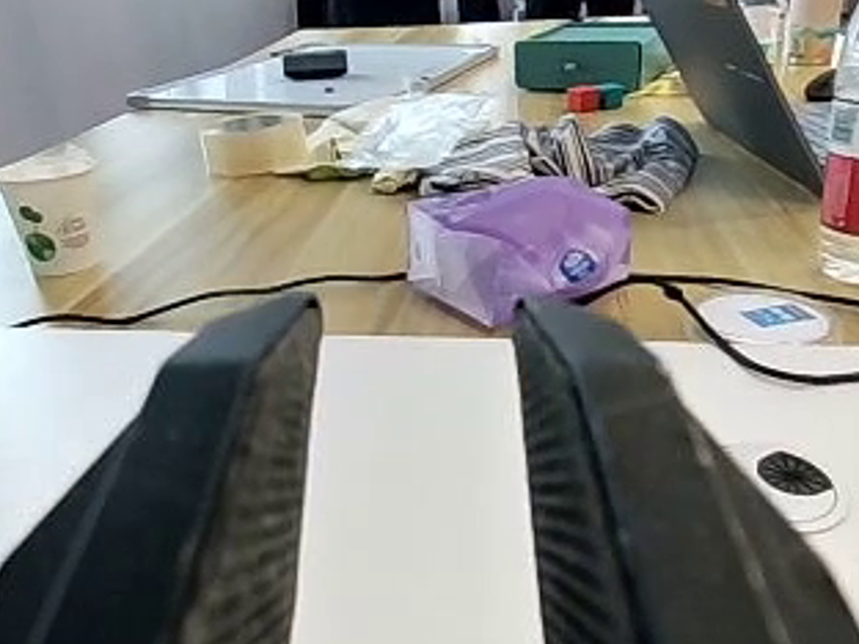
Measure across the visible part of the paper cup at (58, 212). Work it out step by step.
Actual size ≈ 6.0 cm
Endpoints: (18, 229), (92, 199)
Size in pixels = √((92 − 18)² + (229 − 199)²) = 80 px
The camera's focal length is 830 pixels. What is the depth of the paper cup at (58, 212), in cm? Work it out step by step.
Depth = focal length × actual size / size in pixels = 830 × 6.0 / 80 = 62.2 cm
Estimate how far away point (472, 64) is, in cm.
146.6
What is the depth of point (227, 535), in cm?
6.4
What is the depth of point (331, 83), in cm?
133.1
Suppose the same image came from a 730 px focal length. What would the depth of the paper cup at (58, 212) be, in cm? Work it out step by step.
Depth = focal length × actual size / size in pixels = 730 × 6.0 / 80 = 54.8 cm
